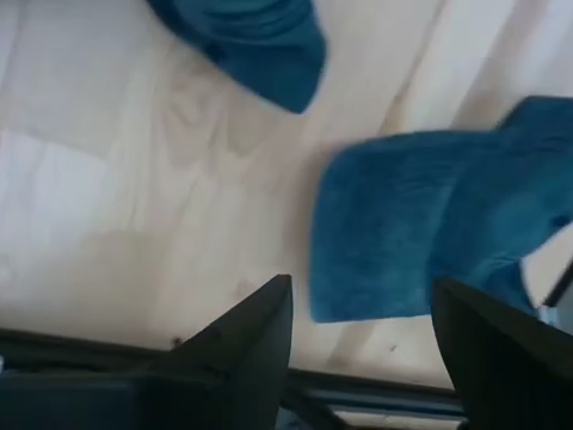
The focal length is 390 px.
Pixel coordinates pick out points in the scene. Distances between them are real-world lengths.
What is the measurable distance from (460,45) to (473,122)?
50mm

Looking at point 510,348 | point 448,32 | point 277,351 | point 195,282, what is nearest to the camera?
point 510,348

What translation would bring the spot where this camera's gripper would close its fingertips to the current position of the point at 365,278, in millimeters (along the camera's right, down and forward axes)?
(27, 17, 116)

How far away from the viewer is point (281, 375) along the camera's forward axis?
0.296ft

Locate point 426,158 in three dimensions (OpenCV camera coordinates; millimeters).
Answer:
(80, -32, 214)

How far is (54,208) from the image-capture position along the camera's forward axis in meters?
0.217

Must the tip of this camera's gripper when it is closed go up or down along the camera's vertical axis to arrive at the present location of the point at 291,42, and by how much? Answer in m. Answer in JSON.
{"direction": "up", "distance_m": 0.095}

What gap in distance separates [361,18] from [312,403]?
243 mm

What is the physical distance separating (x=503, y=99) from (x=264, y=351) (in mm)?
247

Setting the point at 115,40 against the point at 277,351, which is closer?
the point at 277,351

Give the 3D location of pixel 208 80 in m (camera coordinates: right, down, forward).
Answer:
(-0.040, -0.069, 0.205)

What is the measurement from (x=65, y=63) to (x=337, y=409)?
0.297 metres

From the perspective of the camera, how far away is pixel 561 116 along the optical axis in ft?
0.685

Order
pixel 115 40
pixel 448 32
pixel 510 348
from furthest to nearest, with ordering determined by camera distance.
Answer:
pixel 448 32, pixel 115 40, pixel 510 348

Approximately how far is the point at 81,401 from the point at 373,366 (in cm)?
32.3

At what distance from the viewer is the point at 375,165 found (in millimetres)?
214

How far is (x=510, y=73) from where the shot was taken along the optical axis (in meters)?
0.238

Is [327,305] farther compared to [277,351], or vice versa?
[327,305]

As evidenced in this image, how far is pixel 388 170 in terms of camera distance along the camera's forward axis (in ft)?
0.699

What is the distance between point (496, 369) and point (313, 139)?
0.179 metres

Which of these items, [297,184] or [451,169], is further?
[297,184]

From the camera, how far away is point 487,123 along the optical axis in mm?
249

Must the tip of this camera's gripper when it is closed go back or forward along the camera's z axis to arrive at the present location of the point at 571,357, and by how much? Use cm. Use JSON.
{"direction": "back", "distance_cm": 5.3}

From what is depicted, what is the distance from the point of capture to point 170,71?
199 mm

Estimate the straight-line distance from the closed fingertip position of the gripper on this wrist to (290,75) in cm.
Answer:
11.6

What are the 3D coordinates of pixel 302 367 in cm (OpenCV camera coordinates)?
(1.3, 12.1, 30.6)

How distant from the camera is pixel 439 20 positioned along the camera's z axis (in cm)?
21.5
